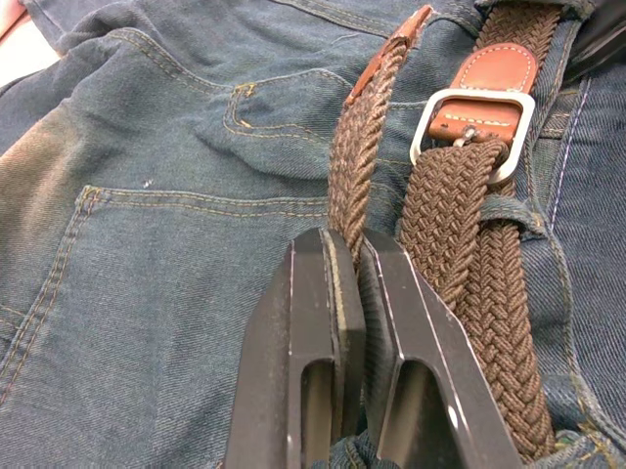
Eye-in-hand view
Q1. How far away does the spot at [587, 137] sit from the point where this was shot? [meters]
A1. 0.149

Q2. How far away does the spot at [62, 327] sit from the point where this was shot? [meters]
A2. 0.201

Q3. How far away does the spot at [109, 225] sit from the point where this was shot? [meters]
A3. 0.223

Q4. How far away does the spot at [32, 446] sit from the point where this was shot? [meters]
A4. 0.173

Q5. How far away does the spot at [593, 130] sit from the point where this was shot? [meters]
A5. 0.150

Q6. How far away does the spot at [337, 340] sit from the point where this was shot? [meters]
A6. 0.061

